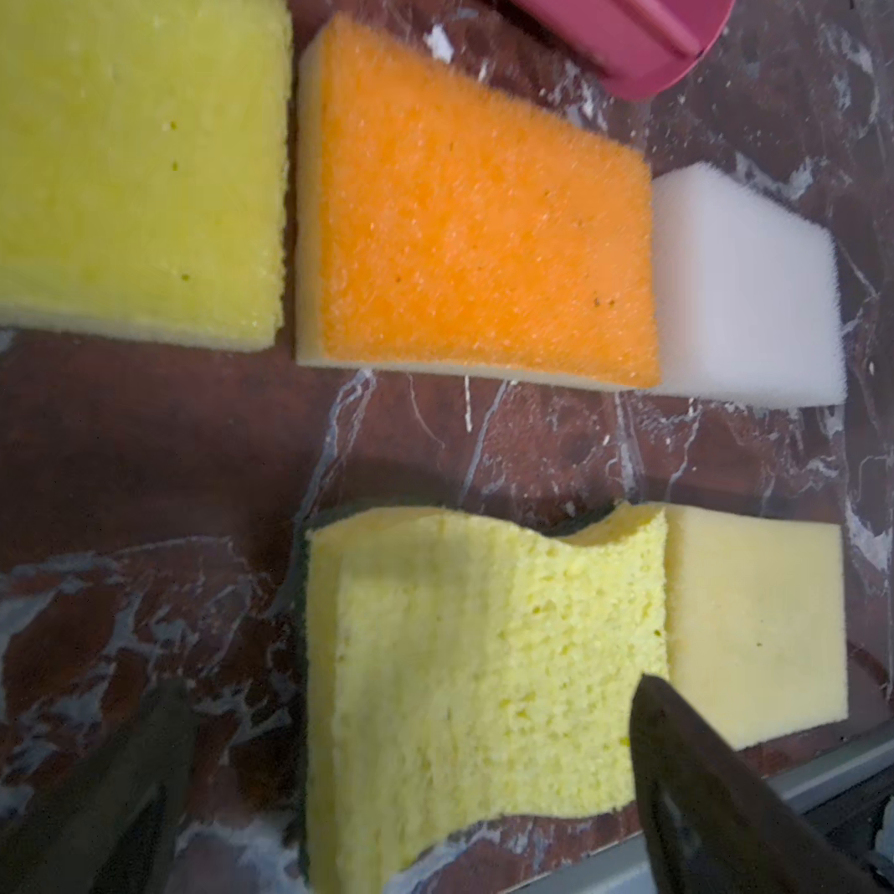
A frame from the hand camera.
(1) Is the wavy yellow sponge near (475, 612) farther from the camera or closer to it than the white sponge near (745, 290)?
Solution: closer
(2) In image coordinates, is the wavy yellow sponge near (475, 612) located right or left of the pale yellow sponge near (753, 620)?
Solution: left
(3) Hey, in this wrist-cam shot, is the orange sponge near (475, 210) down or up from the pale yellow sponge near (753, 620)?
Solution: up
